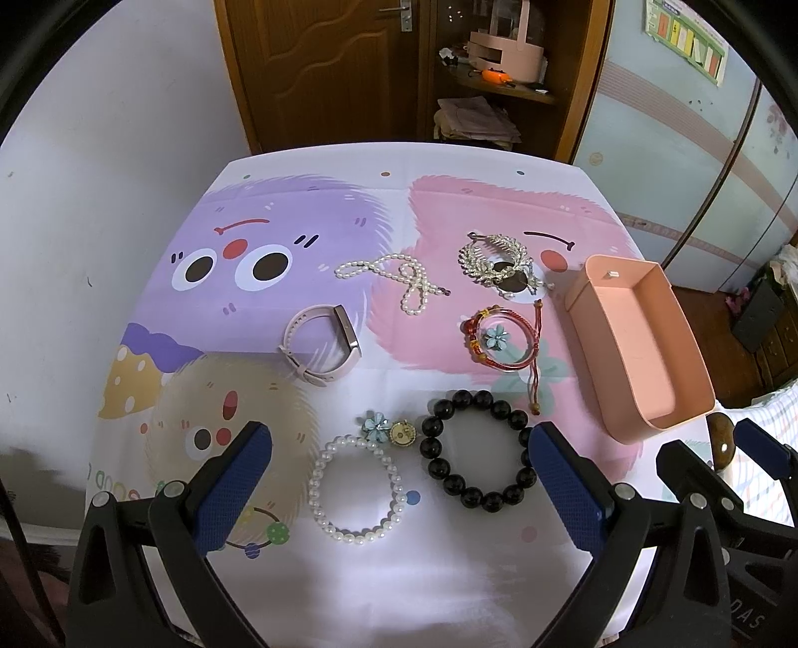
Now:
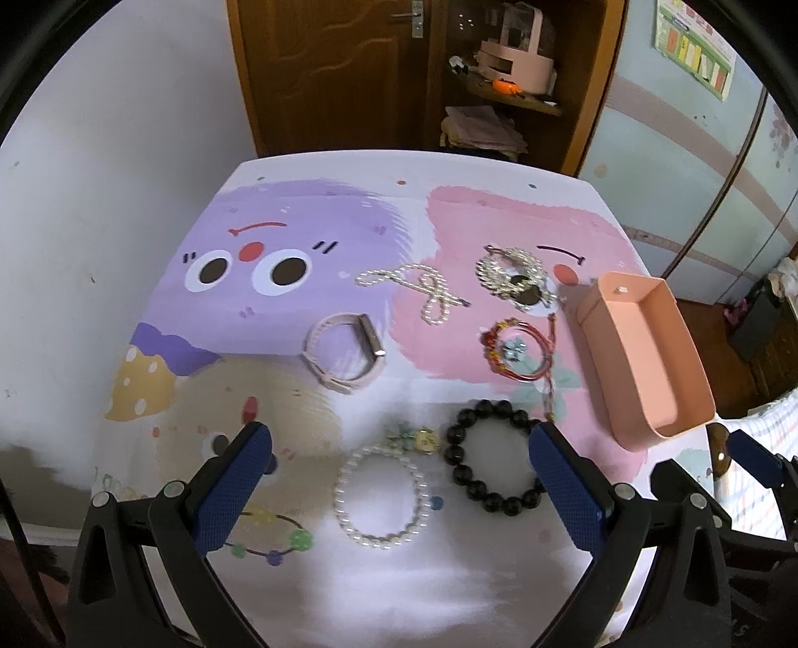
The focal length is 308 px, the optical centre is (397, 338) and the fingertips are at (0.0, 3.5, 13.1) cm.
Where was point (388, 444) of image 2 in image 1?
[362, 436]
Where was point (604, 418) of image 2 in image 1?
[595, 410]
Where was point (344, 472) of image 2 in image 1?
[319, 465]
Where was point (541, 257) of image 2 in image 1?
[527, 243]
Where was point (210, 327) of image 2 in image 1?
[194, 324]
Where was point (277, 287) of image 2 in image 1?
[258, 282]
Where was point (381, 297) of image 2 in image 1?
[359, 288]
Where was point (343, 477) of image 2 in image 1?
[317, 470]
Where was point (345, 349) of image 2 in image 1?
[322, 341]
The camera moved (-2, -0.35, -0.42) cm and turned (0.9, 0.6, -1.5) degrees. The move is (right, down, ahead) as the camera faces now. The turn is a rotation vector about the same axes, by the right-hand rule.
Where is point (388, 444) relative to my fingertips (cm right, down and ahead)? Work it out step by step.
In image 1: (362, 436)
Lens distortion: small
Without the rotation = (362, 436) rotated by (-0.9, -0.6, 1.5) degrees = (356, 440)
Shift in x = 356 - 388 = -32 px
Pixels from centre = 356 - 397 = -41 px
Depth = (focal length · move right - pixels from centre · move ahead) / shift = (308 · (-2) - (-41) · (-0.42)) / (-32) = (-616 - 17.22) / (-32) = -633.22 / (-32) = 19.8 cm
Right of the camera ≈ -0.6 cm
Down from the camera ≈ 7.1 cm
Offset = (right, down, depth) - fingertips = (-0.6, 7.1, 19.8) - (0.0, 3.5, 13.1) = (-0.6, 3.6, 6.7) cm
If I closed now, would that point be between the fingertips? no
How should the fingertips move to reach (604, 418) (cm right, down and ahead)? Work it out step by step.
In image 1: (595, 410)
Lens distortion: too large to triangulate
Depth by eye ≈ 20.5 cm
Right of the camera ≈ 17.0 cm
Down from the camera ≈ 6.6 cm
Offset = (right, down, depth) - fingertips = (17.0, 6.6, 20.5) - (0.0, 3.5, 13.1) = (17.0, 3.1, 7.4) cm
If I closed now, would that point be between the fingertips? no
